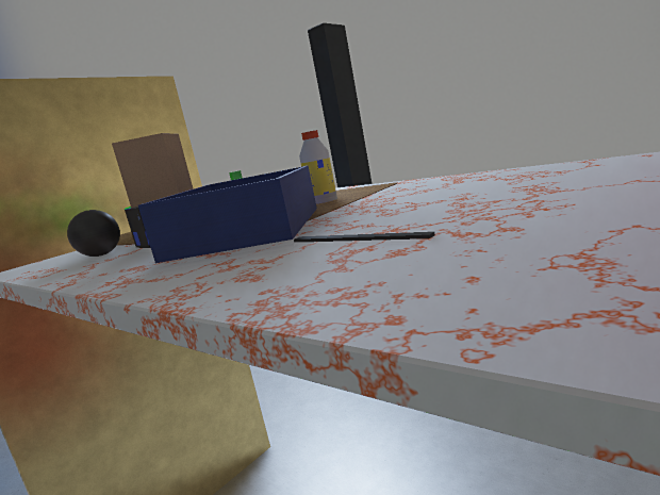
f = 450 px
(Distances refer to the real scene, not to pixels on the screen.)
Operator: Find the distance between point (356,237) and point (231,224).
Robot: approx. 16 cm
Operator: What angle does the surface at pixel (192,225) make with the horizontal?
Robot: approx. 90°
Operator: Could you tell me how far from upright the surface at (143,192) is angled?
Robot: approx. 0°
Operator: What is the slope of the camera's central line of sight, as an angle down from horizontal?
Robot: approx. 12°
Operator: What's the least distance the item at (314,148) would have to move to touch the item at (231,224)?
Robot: approx. 6 cm
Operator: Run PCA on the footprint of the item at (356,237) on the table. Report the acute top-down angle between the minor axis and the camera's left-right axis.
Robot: approx. 50°
